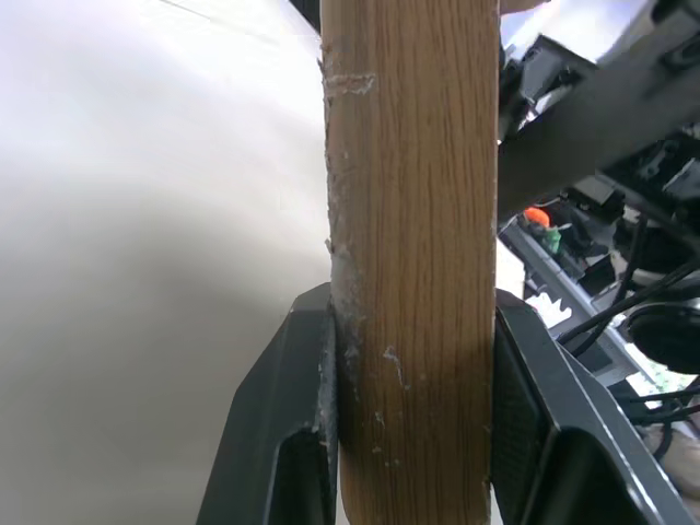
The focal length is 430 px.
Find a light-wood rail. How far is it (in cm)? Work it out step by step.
Position in the image: (412, 272)
Edges: (331, 262), (494, 262)
Span in the image = 494 − 331 = 163 px
True span ≈ 2.6 cm
Distance = focal length × true span ÷ span in the image = 430 × 2.6 ÷ 163 = 6.9 cm
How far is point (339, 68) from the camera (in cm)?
6.8
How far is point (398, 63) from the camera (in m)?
0.07
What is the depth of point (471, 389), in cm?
6.8
